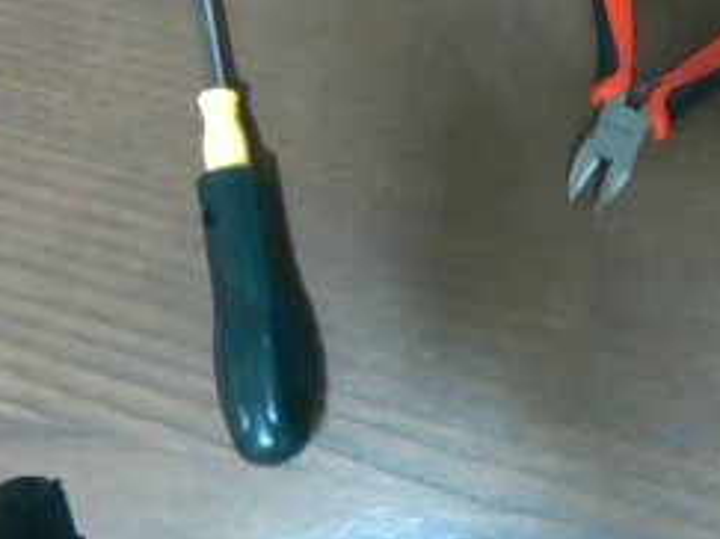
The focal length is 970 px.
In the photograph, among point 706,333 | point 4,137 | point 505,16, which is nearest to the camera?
point 706,333

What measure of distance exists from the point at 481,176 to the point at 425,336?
4.7cm

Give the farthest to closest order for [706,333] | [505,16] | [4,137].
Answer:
[4,137] → [505,16] → [706,333]

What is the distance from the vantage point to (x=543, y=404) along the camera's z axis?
256 mm

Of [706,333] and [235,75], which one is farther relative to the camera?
[235,75]

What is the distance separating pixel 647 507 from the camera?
24.8cm

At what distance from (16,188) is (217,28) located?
7.1cm

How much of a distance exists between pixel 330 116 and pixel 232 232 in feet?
0.14

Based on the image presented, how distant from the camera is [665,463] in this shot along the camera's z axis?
0.815 ft

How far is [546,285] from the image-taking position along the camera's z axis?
0.26 metres

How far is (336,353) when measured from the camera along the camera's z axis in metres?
0.27

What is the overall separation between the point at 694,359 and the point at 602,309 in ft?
0.09

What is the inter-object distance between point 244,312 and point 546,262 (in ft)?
0.26

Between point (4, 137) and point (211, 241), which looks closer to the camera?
point (211, 241)

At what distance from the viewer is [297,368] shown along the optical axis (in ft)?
0.84

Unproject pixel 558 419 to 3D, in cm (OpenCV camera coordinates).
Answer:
(5.3, 4.0, 25.5)

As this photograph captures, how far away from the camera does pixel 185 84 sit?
0.939 ft

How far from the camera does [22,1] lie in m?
0.30

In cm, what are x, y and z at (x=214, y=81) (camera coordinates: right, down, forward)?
(-4.0, -5.4, 28.3)

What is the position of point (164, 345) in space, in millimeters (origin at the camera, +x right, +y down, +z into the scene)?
(-51, 20, 278)

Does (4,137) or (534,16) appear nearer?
(534,16)

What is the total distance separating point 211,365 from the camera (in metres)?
0.27

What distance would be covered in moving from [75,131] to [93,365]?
6.6cm
